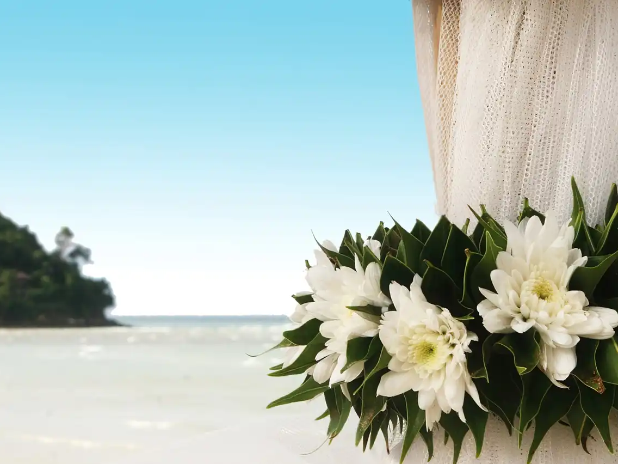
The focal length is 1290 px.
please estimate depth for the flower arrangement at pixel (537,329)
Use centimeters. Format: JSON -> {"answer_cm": 87.6}
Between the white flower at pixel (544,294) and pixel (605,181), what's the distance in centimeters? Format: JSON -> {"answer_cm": 11.8}
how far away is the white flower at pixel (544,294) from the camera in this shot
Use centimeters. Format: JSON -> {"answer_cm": 88.2}
